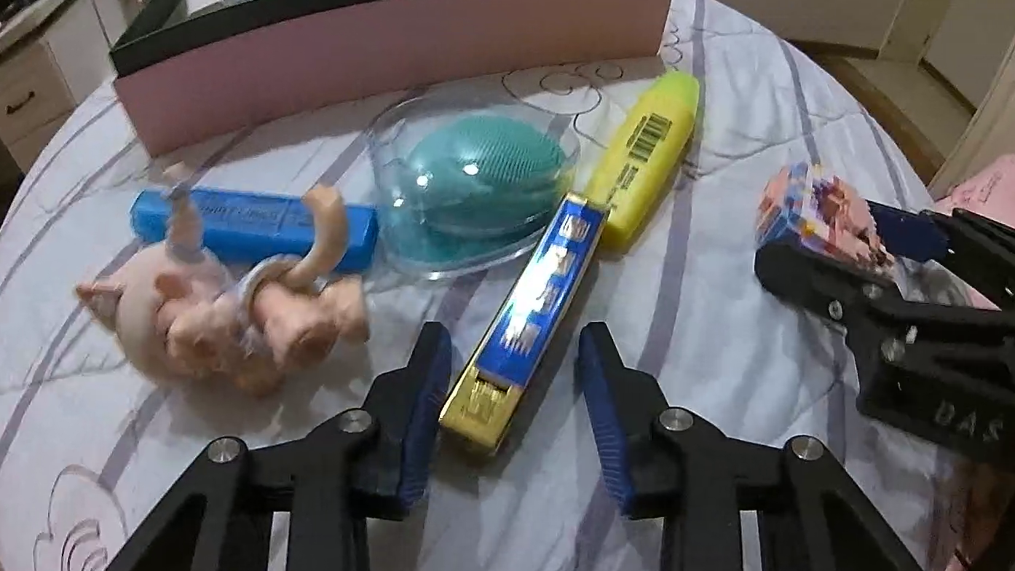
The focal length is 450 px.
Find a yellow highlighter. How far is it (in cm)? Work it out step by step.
Location: (649, 156)
Endpoints: (608, 142), (673, 179)
Span in pixels = √((673 - 608)² + (179 - 142)²) = 75 px
Actual span ≈ 2.8 cm
Distance from the camera = focal length · actual span / span in pixels = 450 · 2.8 / 75 = 16.8 cm
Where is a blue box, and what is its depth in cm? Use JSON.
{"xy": [253, 225], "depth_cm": 12.7}
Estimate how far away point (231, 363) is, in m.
0.086
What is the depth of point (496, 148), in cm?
13.5
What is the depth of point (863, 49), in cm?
207.4
